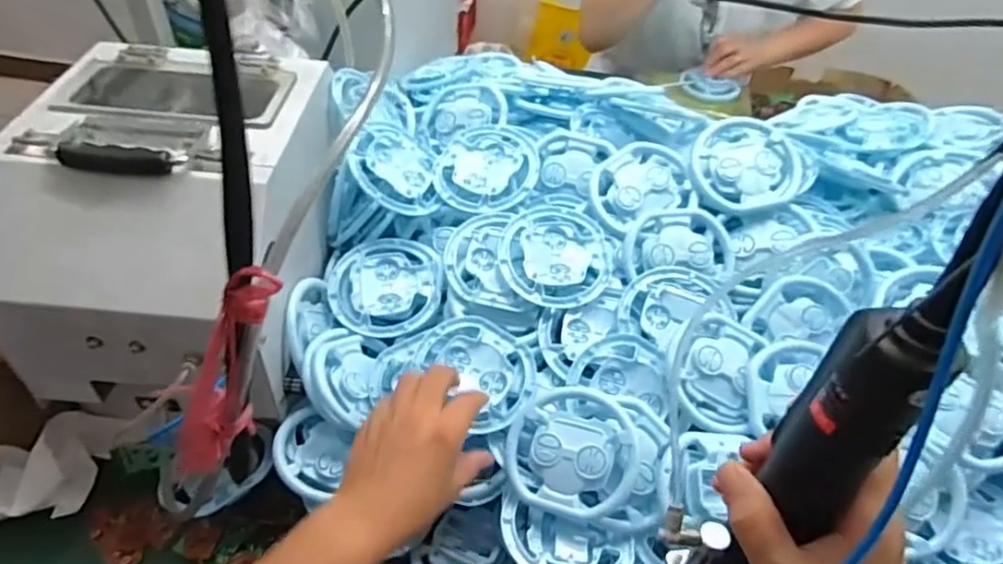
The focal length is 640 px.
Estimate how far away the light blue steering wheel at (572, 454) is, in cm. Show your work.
Opposite edges: (504, 457), (640, 457)
Physical span ~ 10.8 cm
Apparent span = 640 - 504 = 136 px
Distance from the camera = focal length * physical span / apparent span = 640 * 10.8 / 136 = 50.8 cm
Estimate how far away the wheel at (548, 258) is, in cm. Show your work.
Opposite edges: (497, 258), (612, 258)
Physical span ~ 10.7 cm
Apparent span = 612 - 497 = 115 px
Distance from the camera = focal length * physical span / apparent span = 640 * 10.7 / 115 = 59.5 cm
